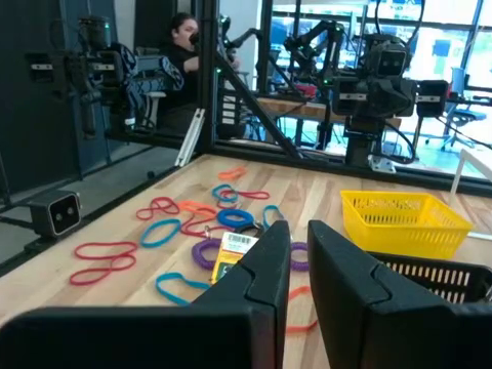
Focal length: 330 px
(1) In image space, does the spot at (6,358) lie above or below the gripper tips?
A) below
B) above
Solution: A
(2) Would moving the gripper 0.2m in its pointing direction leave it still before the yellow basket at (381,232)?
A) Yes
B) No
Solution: A
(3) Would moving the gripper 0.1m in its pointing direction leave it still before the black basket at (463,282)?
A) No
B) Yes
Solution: B
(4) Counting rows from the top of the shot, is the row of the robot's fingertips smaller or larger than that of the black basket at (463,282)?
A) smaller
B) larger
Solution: A
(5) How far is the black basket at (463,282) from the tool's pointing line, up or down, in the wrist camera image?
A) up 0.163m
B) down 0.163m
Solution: B
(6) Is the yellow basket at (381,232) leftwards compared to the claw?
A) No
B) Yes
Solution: A
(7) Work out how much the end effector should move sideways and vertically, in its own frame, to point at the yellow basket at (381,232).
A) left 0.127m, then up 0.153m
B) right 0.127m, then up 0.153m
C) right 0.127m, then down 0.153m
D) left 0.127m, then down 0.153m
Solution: C
